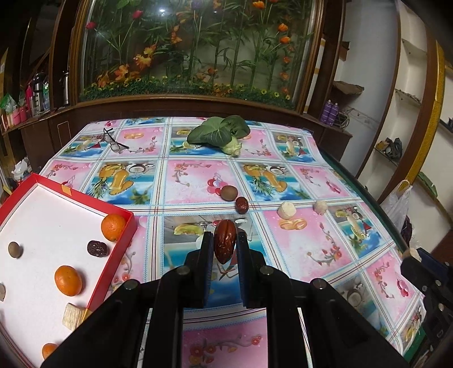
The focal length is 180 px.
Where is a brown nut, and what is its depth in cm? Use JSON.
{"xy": [225, 230], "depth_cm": 11.7}
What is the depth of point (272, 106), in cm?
113.8
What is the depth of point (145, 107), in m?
0.958
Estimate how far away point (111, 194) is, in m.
0.225
